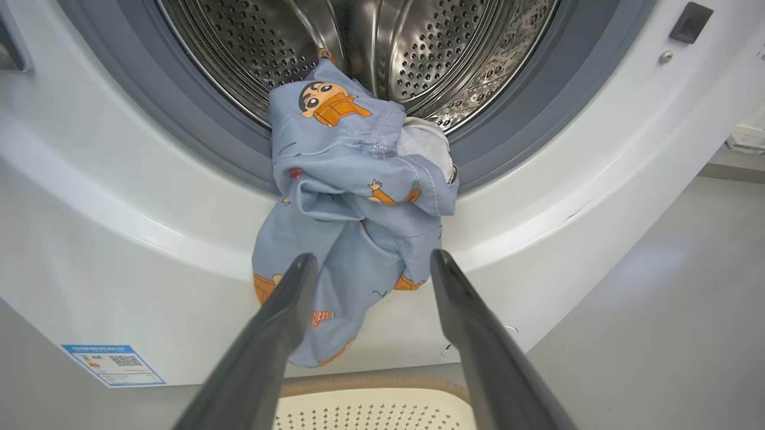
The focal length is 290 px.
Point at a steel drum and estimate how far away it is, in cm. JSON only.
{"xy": [370, 36], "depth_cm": 45.6}
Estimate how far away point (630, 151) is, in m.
0.230
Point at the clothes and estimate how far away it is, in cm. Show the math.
Position in the image: (352, 197)
Edge pixels: (273, 207), (441, 224)
Size in the image = sqrt((441 - 273)**2 + (224 - 207)**2) = 169 px
Actual size ~ 10.7 cm
Distance = focal length * actual size / size in the image = 290 * 10.7 / 169 = 18.4 cm
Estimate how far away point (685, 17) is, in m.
0.174
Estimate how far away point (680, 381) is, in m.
0.462
